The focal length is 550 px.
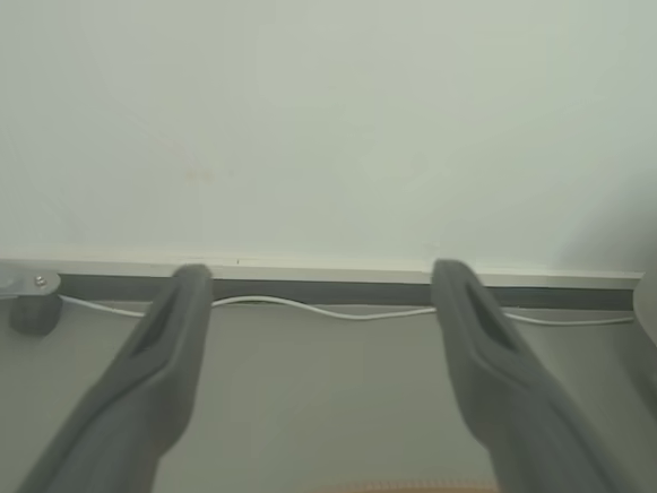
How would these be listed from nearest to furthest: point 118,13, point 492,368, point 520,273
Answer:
point 492,368 < point 118,13 < point 520,273

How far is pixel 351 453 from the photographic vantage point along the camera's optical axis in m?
0.63

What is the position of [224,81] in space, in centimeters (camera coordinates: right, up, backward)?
(-11.5, 18.4, -60.8)

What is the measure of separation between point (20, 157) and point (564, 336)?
78.4cm

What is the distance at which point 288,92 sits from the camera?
0.62 meters

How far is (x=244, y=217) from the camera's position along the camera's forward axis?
726 mm

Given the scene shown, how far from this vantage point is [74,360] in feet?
2.27

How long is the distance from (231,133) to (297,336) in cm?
29.2

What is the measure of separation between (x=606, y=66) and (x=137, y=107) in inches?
21.49

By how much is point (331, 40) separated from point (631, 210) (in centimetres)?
50.2

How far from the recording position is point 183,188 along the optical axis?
0.69 metres

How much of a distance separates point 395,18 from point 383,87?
0.08 meters

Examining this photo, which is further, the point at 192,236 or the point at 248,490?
the point at 192,236

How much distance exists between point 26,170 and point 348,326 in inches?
18.27

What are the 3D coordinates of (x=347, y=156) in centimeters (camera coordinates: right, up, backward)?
(2.5, 11.2, -68.1)

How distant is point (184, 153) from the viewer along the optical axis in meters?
0.66

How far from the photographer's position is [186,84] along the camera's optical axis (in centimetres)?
60.6

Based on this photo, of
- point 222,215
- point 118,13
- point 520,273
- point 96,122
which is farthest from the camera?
point 520,273

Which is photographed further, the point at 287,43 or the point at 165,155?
the point at 165,155

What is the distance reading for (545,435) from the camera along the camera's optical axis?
0.214 ft

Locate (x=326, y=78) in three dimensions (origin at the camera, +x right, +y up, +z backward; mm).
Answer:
(-1, 190, -616)

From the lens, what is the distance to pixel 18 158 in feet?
2.12

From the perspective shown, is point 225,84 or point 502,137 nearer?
point 225,84
